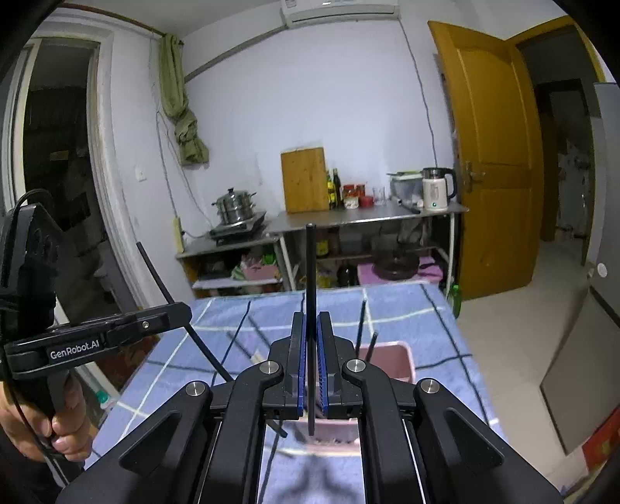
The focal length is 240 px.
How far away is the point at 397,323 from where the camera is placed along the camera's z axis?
19.52 inches

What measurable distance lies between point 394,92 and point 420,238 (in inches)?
41.60

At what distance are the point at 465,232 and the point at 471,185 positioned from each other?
30.0 centimetres

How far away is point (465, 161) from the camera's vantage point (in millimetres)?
1088

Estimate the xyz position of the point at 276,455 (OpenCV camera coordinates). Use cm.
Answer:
(-4.8, 29.3, 26.8)

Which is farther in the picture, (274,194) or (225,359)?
(274,194)

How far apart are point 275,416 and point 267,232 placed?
1.306 metres

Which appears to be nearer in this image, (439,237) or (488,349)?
(488,349)

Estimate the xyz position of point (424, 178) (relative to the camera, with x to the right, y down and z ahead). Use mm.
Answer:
(644, -454, 1155)

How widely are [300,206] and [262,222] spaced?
0.291m

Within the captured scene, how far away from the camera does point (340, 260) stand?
1.725 m

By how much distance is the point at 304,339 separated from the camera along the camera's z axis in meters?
0.097

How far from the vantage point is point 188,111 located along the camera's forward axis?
1.391m

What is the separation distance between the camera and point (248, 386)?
68 millimetres

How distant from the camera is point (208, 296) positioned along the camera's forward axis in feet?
5.522

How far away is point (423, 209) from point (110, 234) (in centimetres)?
183.9

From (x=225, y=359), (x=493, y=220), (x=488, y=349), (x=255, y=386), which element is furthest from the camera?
(x=493, y=220)

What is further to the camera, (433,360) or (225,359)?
(225,359)

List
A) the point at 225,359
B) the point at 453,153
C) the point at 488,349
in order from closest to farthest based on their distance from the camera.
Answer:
the point at 225,359 → the point at 488,349 → the point at 453,153

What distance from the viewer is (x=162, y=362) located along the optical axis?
483mm

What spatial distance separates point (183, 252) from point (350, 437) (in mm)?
1497

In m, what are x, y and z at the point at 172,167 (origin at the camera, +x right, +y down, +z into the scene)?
(-0.953, -0.660, 1.395)

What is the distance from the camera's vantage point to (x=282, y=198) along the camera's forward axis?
169.2 cm
